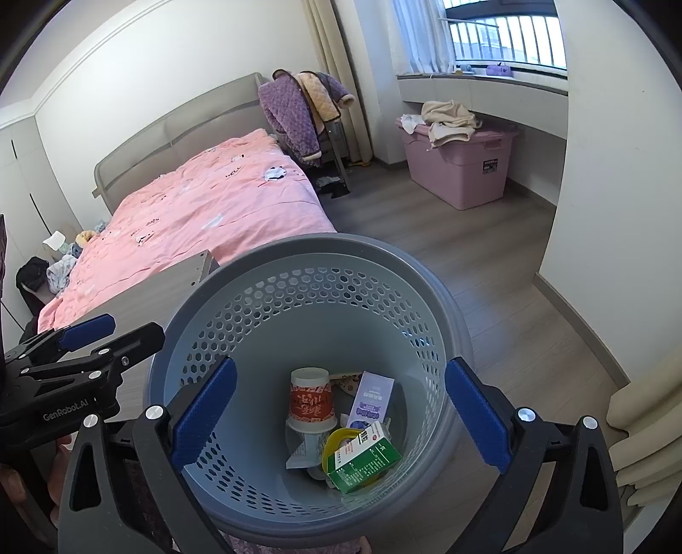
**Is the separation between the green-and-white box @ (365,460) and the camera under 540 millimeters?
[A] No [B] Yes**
B

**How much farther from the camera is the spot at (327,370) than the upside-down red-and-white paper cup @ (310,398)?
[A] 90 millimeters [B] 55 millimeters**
B

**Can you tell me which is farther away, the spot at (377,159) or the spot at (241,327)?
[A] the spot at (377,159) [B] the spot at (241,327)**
A

